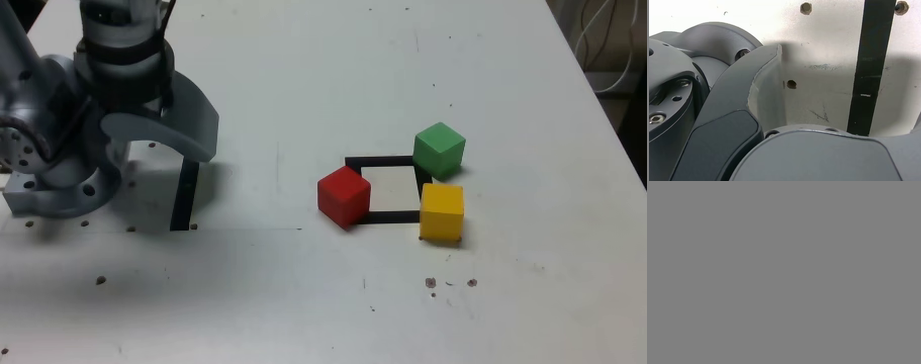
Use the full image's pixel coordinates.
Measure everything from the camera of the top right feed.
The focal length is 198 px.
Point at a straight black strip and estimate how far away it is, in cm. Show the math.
Position in the image: (872, 65)
Opposite edges: (857, 60), (884, 65)
Apparent size = sqrt((884 - 857)^2 + (65 - 60)^2) = 27 px
Actual size: about 2.0 cm
Depth = focal length * actual size / apparent size = 198 * 2.0 / 27 = 14.7 cm
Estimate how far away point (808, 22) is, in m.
0.15
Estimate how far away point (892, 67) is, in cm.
15.1
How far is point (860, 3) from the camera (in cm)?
13.7
